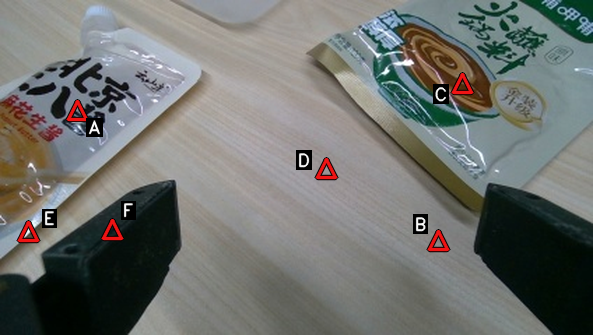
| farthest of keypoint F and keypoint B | Keypoint B |
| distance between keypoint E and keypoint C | 208 millimeters |
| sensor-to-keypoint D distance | 143 millimeters |
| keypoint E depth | 129 millimeters |
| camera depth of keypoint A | 151 millimeters |
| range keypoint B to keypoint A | 179 millimeters |
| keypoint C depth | 148 millimeters |
